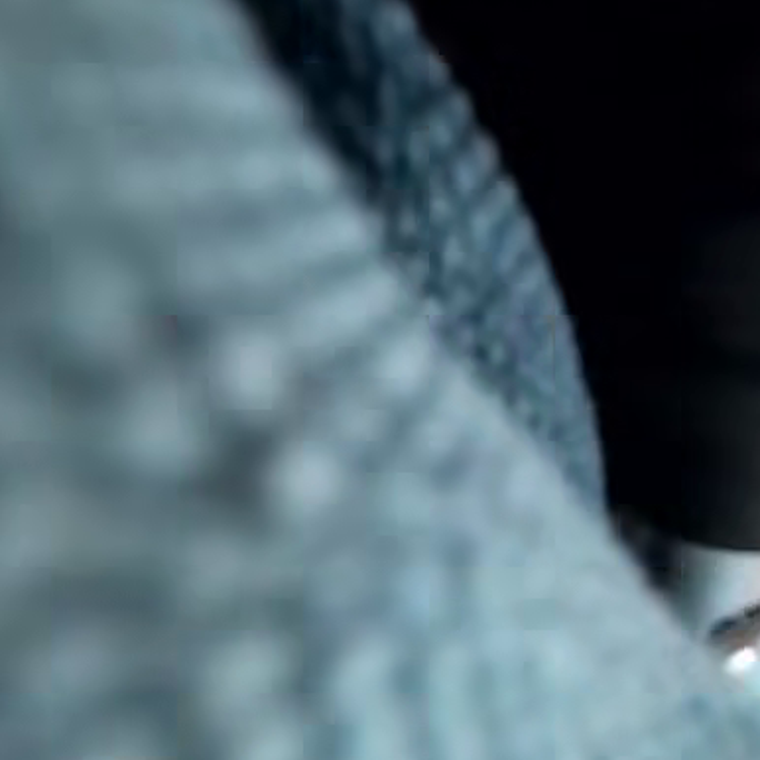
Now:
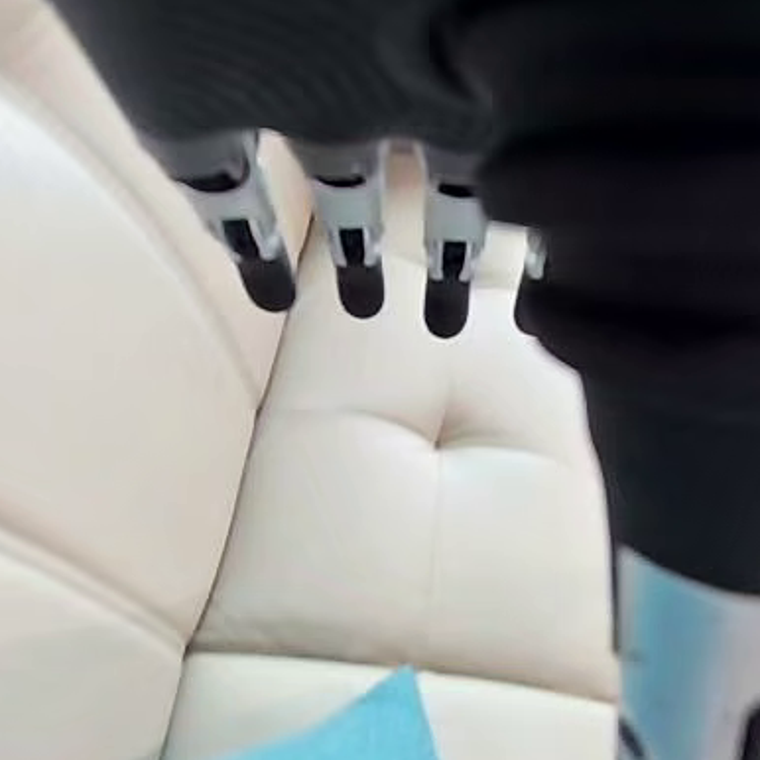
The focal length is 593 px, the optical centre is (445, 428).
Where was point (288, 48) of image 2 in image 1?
on the gripper
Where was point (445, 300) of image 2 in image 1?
moved
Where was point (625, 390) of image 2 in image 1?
on the gripper
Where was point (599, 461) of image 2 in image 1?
on the gripper
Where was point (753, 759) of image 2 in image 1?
on the gripper
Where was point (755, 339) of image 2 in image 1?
on the gripper
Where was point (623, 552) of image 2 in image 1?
on the gripper
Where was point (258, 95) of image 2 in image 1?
on the gripper
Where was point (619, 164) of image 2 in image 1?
on the gripper
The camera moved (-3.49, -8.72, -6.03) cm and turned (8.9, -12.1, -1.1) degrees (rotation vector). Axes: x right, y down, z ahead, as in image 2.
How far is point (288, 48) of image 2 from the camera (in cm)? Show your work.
Match in image 1: it moves with the camera, so can't triangulate
Estimated depth ≈ 6.2 cm
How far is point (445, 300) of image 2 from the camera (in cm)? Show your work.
Match in image 1: it moved, so can't triangulate
Estimated depth ≈ 18.7 cm
